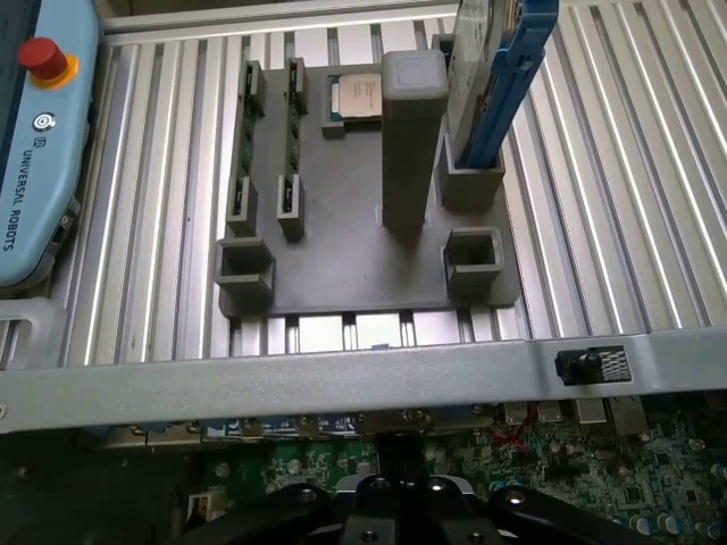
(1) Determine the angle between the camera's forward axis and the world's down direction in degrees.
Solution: 22
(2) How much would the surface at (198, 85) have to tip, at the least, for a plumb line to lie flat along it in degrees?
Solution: 90
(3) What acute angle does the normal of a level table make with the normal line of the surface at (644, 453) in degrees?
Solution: 1
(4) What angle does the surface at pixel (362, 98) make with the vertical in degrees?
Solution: 88
